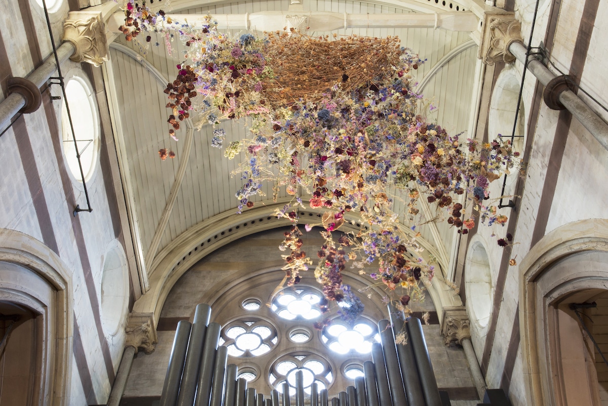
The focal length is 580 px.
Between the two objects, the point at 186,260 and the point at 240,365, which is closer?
the point at 240,365

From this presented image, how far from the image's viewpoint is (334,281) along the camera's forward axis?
18.8ft

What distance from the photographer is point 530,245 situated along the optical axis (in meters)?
6.21

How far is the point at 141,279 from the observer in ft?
28.4

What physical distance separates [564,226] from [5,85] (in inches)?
207

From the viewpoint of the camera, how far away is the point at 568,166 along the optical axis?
212 inches

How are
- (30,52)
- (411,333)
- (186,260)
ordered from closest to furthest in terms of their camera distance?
1. (30,52)
2. (411,333)
3. (186,260)

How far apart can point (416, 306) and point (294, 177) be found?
3712 mm

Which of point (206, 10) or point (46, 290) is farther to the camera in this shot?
point (206, 10)

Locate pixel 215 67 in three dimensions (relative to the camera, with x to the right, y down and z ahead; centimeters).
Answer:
(-102, -156, 663)

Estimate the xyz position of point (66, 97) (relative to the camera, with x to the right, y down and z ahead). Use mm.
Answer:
(-2646, -1172, 6461)

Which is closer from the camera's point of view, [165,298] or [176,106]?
[176,106]

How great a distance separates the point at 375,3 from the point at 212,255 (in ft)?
16.4

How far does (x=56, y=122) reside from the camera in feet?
20.5

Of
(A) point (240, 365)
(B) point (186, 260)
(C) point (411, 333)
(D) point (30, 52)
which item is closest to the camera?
(D) point (30, 52)

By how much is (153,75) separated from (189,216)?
2.58 metres

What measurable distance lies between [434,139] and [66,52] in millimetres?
4077

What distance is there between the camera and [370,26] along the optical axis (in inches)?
285

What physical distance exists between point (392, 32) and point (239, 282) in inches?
185

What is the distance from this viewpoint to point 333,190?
6109mm

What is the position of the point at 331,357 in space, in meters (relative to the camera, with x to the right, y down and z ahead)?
(0.40, 2.26, 8.47)

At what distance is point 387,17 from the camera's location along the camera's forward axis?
7223 millimetres

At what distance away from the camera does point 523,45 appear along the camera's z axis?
6301 mm
